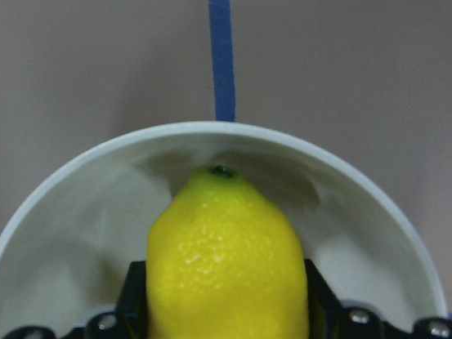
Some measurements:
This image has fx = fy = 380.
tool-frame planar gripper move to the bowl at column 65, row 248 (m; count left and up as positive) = [0.064, 0.014]
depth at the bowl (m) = 0.158
